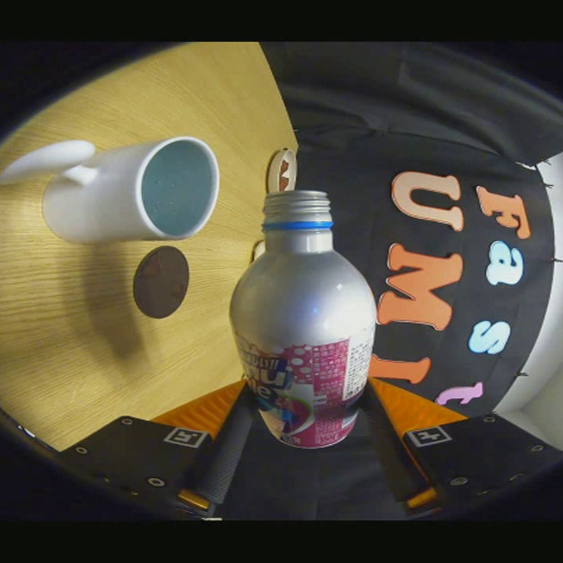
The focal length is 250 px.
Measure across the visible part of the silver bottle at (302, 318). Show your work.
Physical size ~ 6.2 cm
Edges: (234, 336), (373, 301)
Size in pixels = sqrt((373 - 234)**2 + (336 - 301)**2) = 143 px
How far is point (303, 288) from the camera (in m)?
0.093
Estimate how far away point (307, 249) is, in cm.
10.0
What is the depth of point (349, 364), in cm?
10.3
